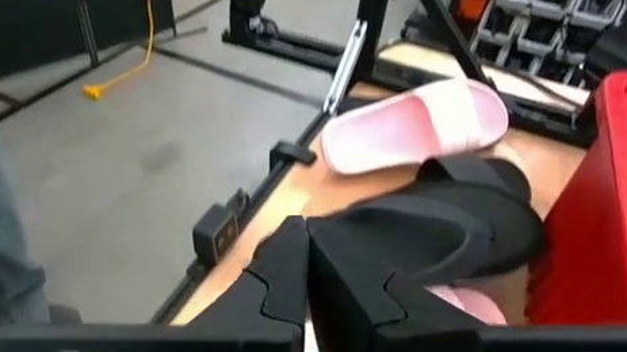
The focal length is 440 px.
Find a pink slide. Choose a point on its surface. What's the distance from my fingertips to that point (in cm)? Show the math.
Where the fingertips would meet: pixel (302, 231), depth ≈ 10.9 cm
Pink slide: pixel (443, 119), depth ≈ 53.5 cm
Forward = object depth - fingertip depth = 53.5 - 10.9 = 42.6 cm
Right of the fingertips ≈ 21.5 cm
Down from the fingertips ≈ -6.4 cm
Straight-line distance = √(forward² + right² + down²) = √(42.6² + 21.5² + (-6.4)²) = 48.1 cm
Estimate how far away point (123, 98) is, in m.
2.259
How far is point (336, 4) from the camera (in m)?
3.221
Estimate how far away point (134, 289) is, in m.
1.411
